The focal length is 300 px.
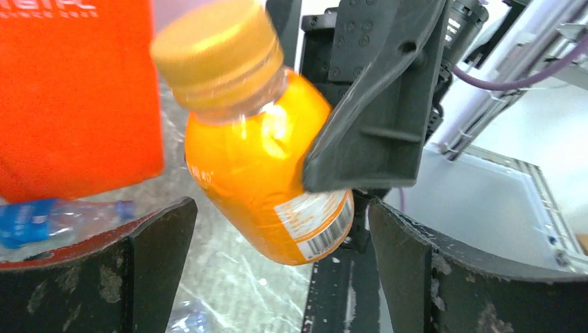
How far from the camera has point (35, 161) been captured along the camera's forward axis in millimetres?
400

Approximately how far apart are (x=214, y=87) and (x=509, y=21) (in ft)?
1.47

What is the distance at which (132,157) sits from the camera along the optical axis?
0.48 metres

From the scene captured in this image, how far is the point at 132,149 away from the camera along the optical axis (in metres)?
0.47

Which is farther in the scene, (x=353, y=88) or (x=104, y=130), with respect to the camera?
(x=104, y=130)

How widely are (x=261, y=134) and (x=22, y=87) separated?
37.2cm

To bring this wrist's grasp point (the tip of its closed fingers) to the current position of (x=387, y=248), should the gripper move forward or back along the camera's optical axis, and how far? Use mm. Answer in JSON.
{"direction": "back", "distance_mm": 30}

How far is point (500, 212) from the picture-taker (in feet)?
2.26

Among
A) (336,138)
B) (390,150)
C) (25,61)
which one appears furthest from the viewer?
(25,61)

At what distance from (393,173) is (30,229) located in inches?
18.93

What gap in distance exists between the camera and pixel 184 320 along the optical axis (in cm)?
40.7

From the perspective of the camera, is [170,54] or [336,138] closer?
[170,54]

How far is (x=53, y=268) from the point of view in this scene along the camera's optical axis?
0.06m

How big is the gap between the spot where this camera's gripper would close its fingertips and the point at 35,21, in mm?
321

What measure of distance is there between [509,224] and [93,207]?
820 mm

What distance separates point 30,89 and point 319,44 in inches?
13.25

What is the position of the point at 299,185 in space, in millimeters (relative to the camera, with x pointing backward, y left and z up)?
(-110, -2, -6)

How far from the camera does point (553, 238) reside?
662 mm

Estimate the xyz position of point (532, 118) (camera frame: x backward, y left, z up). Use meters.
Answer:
(-0.808, -0.655, 0.137)

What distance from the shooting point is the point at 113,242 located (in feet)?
0.28

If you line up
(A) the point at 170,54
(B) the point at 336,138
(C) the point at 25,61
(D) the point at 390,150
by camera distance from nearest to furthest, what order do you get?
(A) the point at 170,54 < (B) the point at 336,138 < (D) the point at 390,150 < (C) the point at 25,61

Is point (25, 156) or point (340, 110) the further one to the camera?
point (25, 156)

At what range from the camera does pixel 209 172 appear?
108 mm

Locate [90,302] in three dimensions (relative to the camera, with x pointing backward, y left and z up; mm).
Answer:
(-72, 49, -33)

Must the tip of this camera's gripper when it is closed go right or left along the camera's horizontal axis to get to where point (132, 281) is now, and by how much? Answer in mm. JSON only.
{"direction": "left", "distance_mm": 43}

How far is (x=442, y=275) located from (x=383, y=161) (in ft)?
0.27

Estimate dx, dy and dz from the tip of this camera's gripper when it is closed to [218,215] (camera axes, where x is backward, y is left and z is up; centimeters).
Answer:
(-37.5, 12.6, -6.5)
